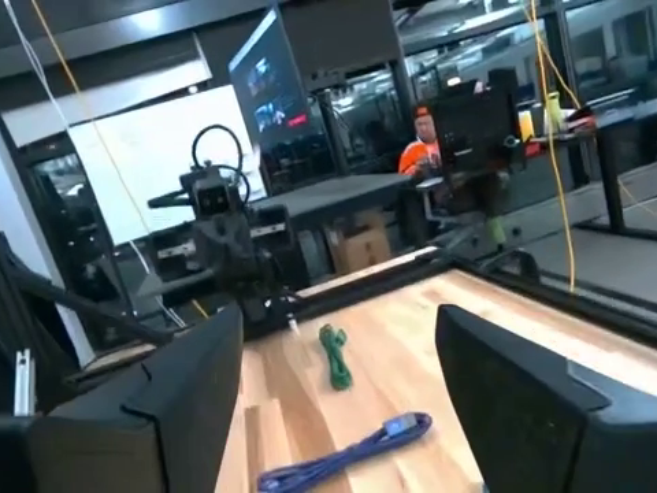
How far away from the viewer does pixel (x=400, y=452) sit?
A) 0.9 feet B) 2.6 feet C) 1.8 feet D) 1.3 feet
Answer: D) 1.3 feet
From the viewpoint of this shot, is pixel (x=586, y=59) under 20 feet away?
A) No B) Yes
Answer: B) Yes
Judge whether pixel (x=281, y=370) lies more than 4.3 feet away from the camera.
A) No B) Yes
Answer: A) No
How far into the scene is pixel (x=542, y=119), counting from the camera?
A) 4.4 feet B) 8.9 feet
Answer: B) 8.9 feet
What's the camera depth reading for pixel (x=590, y=115)?
A) 8.6 feet B) 23.7 feet C) 16.9 feet D) 12.1 feet
Answer: A) 8.6 feet
Distance of pixel (x=565, y=226) from the lens?
A) 10.9 feet B) 52.4 feet C) 23.9 feet
Answer: A) 10.9 feet
the depth at pixel (x=127, y=230)?
A) 9.4 feet B) 5.2 feet
Answer: A) 9.4 feet
